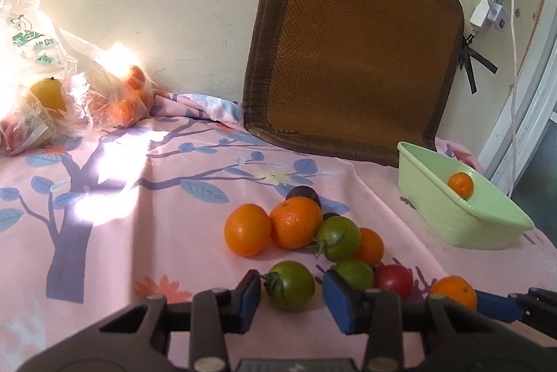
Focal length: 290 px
Which is nearer to us in this shot, the green tomato or the pink flowered cloth?
The green tomato is closest.
Please report the distance between the lens and the brown woven cushion. In centimetres, please.
39.3 cm, roughly.
I'd like to know the width of the green tomato. In centimetres, please.
2.6 cm
